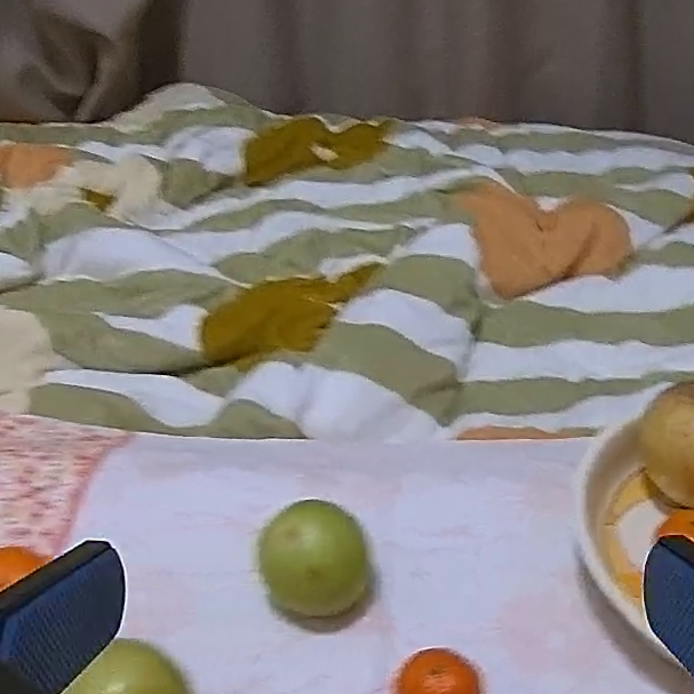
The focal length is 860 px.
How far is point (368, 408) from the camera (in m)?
0.75
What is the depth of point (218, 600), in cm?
39.0
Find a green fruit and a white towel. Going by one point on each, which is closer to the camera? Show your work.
Green fruit: at (312, 558), depth: about 36.5 cm
White towel: at (500, 531), depth: about 42.8 cm
Comparison: 36.5 < 42.8
Closer to the camera: green fruit
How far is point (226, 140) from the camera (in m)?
1.25
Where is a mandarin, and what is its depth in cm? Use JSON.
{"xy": [440, 692], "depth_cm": 32.1}
